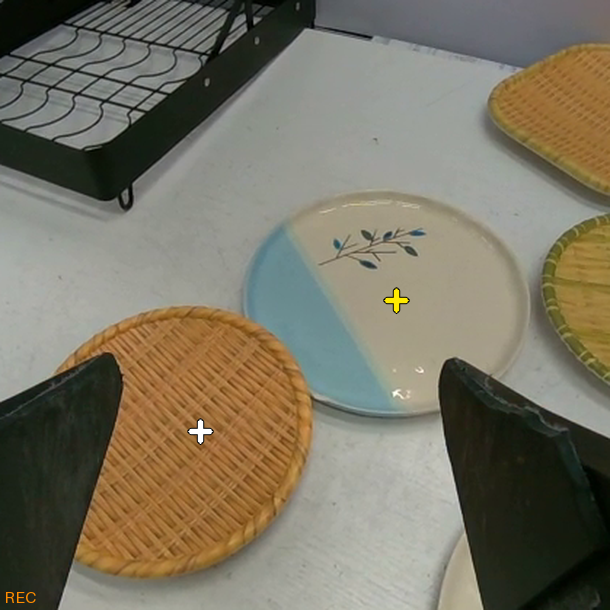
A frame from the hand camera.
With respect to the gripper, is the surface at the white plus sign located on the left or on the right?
Left.
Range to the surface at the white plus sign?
36.1 cm.
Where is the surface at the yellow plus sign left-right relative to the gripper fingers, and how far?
Right by 7.5 cm.
